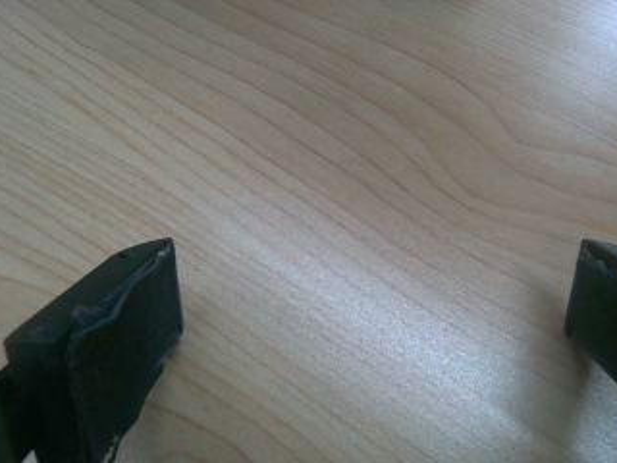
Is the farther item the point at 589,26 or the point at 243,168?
the point at 589,26

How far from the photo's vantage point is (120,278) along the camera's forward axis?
7.0cm

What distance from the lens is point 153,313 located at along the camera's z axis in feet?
0.25

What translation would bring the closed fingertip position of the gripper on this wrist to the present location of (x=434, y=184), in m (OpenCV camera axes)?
(0.018, -0.019, 0.002)

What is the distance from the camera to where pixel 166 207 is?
4.55 inches

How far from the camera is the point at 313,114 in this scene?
5.02 inches

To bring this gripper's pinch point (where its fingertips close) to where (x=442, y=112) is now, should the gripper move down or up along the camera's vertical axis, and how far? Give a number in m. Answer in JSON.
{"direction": "up", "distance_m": 0.043}

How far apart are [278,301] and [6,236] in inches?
2.92

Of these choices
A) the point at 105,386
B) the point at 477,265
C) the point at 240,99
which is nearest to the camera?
the point at 105,386

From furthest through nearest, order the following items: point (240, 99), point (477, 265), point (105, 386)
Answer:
point (240, 99), point (477, 265), point (105, 386)

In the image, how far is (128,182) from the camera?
0.393ft

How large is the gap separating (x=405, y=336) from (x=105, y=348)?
6.2 cm

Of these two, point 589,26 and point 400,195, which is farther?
point 589,26

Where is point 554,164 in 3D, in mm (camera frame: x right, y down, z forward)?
(70, -19, 115)

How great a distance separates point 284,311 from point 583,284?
0.06m

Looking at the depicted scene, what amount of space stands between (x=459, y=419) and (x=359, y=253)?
4.4 centimetres

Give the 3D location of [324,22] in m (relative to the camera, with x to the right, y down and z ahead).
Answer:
(0.006, -0.073, 0.146)

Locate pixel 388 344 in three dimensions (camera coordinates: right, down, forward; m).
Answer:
(0.019, 0.026, 0.095)

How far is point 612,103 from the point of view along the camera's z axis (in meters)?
0.12

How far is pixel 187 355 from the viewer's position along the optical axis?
0.10m

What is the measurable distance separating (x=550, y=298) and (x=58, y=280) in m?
0.12

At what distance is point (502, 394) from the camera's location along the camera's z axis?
0.09 m

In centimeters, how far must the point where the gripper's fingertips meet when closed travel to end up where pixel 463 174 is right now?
3.5

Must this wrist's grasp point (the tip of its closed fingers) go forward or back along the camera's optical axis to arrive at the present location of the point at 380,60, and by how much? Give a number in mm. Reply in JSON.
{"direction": "forward", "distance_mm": 25}

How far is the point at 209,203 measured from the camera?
0.12m

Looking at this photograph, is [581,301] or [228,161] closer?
[581,301]

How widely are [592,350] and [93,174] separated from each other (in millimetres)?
130
